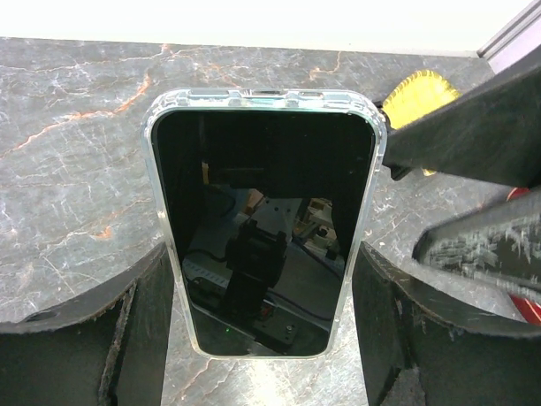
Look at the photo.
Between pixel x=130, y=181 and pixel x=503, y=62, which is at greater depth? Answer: Pixel x=503, y=62.
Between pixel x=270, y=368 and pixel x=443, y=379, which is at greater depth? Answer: Pixel x=270, y=368.
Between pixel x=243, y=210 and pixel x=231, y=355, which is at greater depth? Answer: Pixel x=231, y=355.
